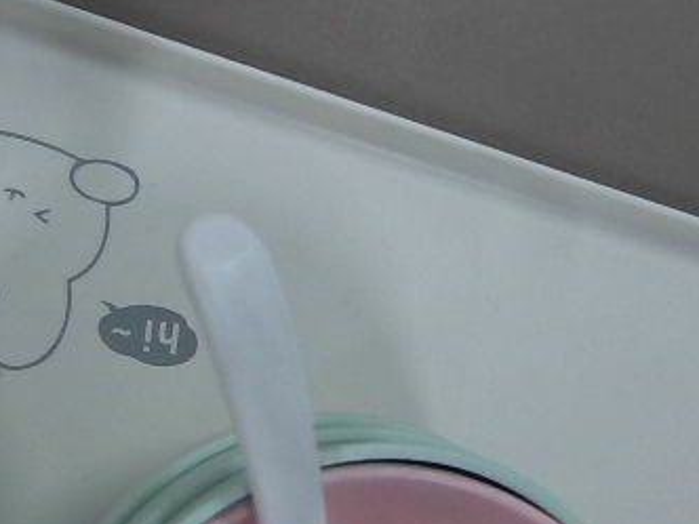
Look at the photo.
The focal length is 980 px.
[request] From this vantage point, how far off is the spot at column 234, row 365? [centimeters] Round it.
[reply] Depth: 26 centimeters.
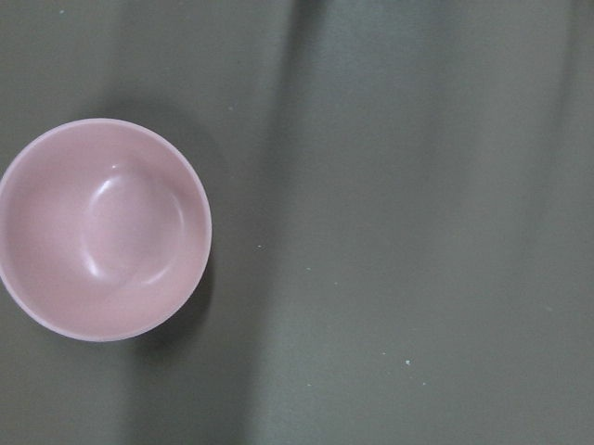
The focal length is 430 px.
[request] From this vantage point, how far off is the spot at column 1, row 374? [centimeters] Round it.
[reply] Depth: 31 centimeters.
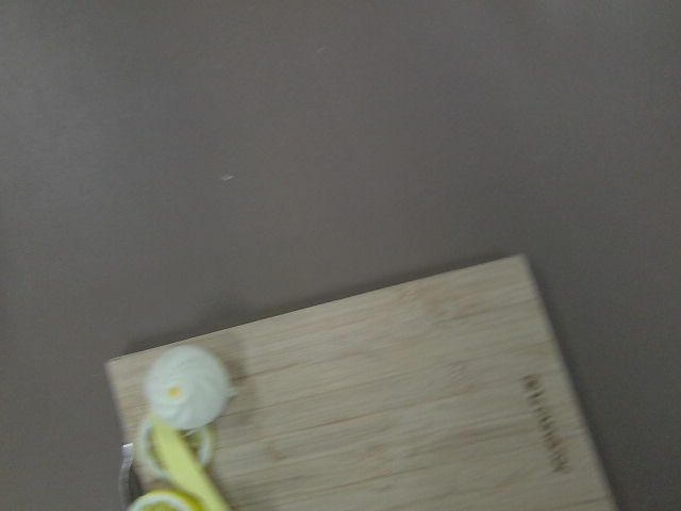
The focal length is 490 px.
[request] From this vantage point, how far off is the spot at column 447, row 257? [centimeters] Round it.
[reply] Depth: 38 centimeters.
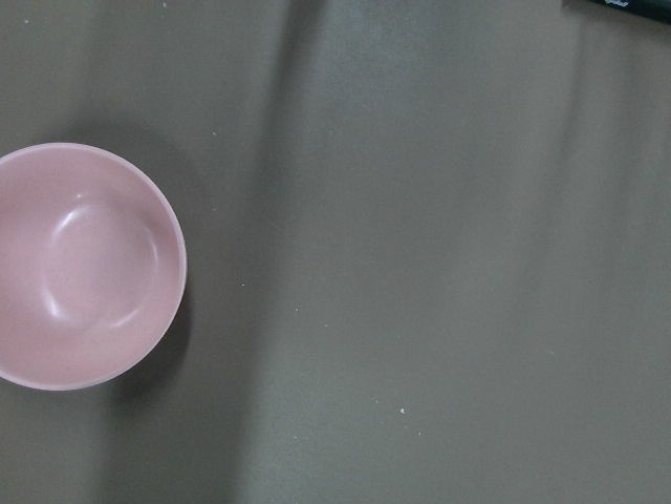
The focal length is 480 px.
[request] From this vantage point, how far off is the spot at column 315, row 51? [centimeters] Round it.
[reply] Depth: 32 centimeters.
